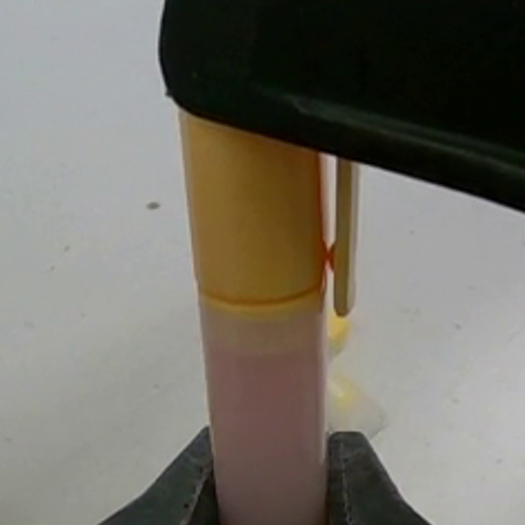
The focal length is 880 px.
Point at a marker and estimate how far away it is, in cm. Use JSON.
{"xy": [252, 187], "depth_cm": 8.6}
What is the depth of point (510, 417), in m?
0.444
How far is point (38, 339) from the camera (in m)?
0.425
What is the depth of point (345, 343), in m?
0.453
